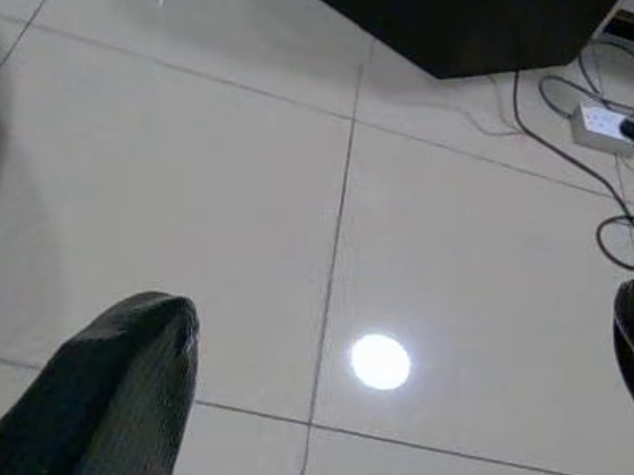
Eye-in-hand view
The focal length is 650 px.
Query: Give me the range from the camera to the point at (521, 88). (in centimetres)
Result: 130.9cm
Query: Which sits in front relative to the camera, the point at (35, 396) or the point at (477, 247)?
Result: the point at (35, 396)
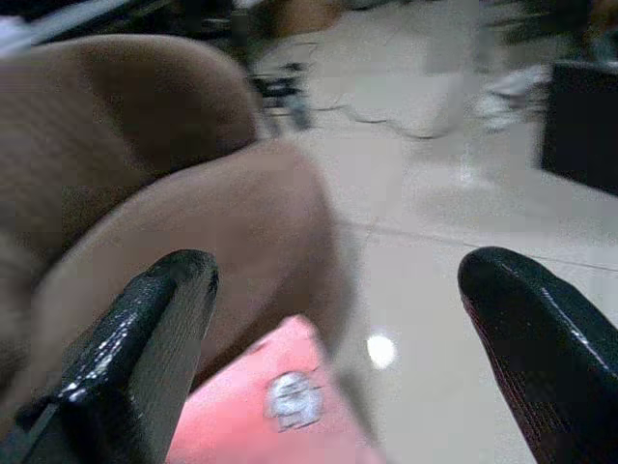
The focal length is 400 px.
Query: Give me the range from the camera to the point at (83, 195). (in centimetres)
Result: 90.2cm
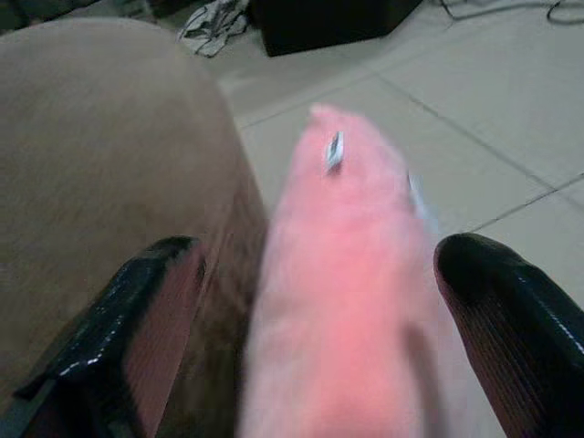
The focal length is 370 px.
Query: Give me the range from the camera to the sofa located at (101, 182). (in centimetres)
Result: 20.1cm
